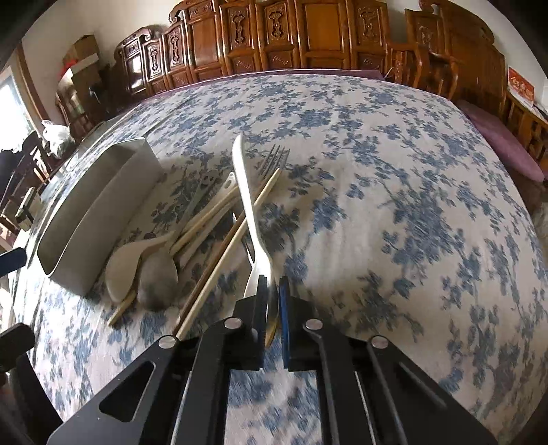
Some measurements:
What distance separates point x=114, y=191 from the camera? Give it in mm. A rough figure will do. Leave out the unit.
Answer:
179
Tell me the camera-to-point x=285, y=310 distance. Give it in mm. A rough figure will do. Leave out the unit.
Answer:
89
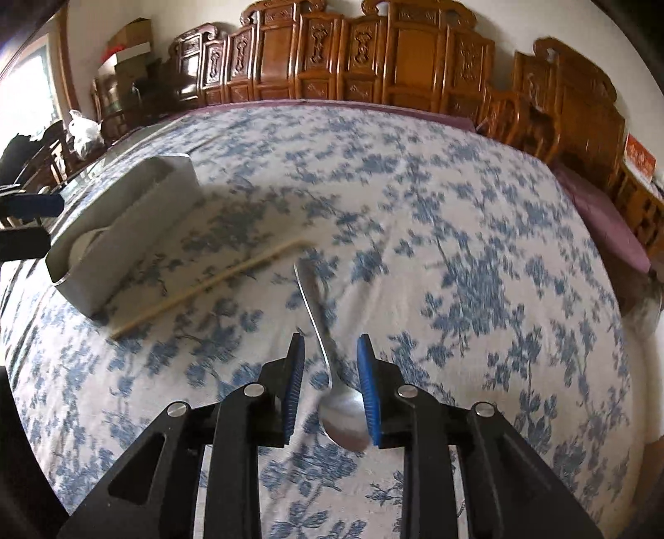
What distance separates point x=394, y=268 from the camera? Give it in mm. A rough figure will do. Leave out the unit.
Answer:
198
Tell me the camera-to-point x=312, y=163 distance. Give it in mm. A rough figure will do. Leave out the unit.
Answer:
311
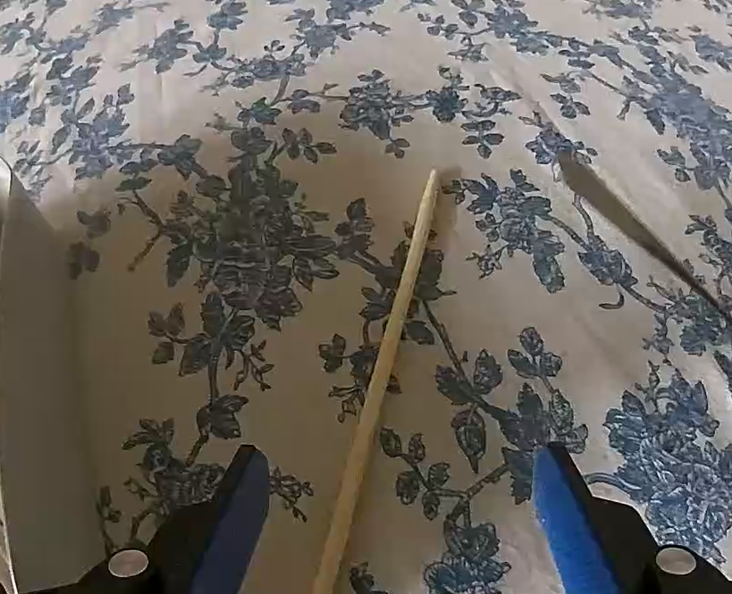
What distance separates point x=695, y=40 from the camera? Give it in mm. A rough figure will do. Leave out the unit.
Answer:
282
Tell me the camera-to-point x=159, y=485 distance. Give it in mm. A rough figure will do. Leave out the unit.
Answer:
159
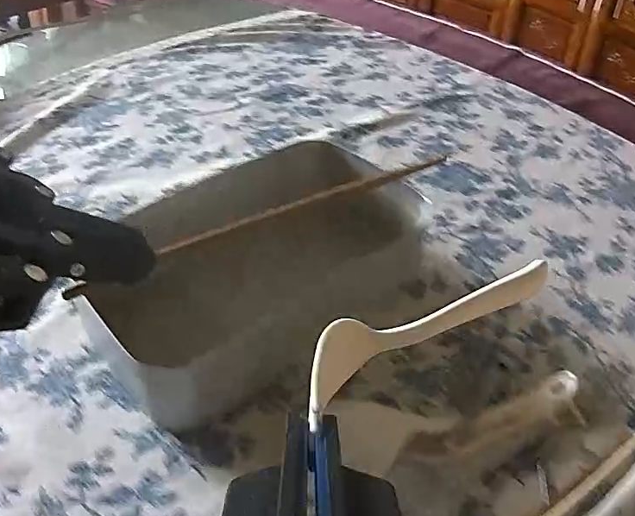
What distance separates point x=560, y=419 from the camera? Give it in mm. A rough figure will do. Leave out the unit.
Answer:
278
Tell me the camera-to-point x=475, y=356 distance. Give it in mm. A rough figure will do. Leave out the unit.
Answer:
312
